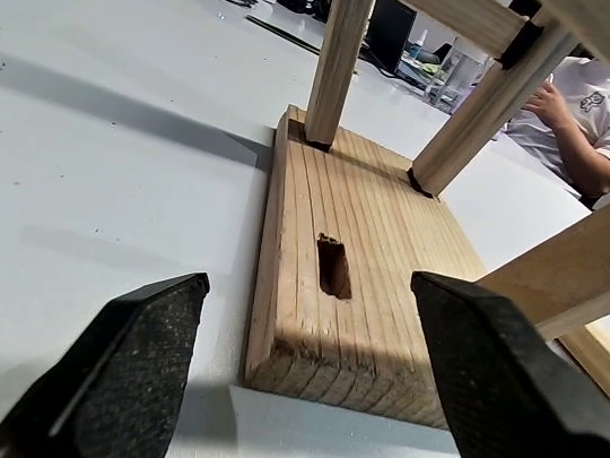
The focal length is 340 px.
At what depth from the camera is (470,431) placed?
0.211ft

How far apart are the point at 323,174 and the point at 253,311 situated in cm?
10.4

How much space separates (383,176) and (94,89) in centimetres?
18.7

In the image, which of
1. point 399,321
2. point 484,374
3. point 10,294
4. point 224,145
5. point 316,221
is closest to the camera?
point 484,374

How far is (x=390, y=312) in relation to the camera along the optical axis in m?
0.13

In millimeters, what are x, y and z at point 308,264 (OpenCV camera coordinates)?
(2, 14, 131)

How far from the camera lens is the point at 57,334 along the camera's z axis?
9.3 cm

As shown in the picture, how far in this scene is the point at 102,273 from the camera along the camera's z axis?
11.4 centimetres

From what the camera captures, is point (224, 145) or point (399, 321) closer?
point (399, 321)

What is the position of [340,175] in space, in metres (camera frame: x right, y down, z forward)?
(0.022, -0.032, 0.213)

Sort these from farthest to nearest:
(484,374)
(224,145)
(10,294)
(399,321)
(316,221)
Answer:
(224,145), (316,221), (399,321), (10,294), (484,374)

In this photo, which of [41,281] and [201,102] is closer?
[41,281]

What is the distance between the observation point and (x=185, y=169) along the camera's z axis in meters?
0.18

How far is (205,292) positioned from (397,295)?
0.08m

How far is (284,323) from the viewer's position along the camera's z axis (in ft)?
0.34

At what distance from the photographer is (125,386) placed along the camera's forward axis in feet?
0.19

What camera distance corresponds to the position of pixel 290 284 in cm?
11.7

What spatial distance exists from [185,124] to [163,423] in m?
0.19

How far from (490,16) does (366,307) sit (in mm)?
174

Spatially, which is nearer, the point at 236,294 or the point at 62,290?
the point at 62,290

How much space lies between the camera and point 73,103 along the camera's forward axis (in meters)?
0.18

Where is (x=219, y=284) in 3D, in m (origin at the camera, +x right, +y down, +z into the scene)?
(-0.034, 0.022, 0.133)

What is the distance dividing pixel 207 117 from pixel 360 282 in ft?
0.56
